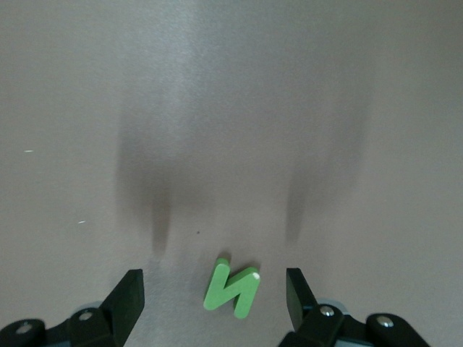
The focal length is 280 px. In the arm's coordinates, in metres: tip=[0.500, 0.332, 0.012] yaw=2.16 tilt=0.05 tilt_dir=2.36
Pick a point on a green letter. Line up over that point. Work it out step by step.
Green letter: at (241, 285)
Where the gripper would land: (214, 268)
Offset right in the image: about 0.017 m
Offset up in the image: about -0.012 m
Image right, in the arm's axes = (cos(yaw), sin(yaw)) = (cos(2.16), sin(2.16)) = (-0.556, 0.831)
Image up, in the arm's axes = (-sin(yaw), cos(yaw)) = (-0.831, -0.556)
Move = offset right * image right + offset up * image up = 0.017 * (-0.556, 0.831) + (-0.012) * (-0.831, -0.556) = (0.001, 0.021) m
Target = tip + move = (0.500, 0.332) + (0.001, 0.021) = (0.501, 0.353) m
Length of the move = sqrt(0.001^2 + 0.021^2) = 0.021 m
Already lined up (within 0.02 m)? 0.021 >= 0.02, so no
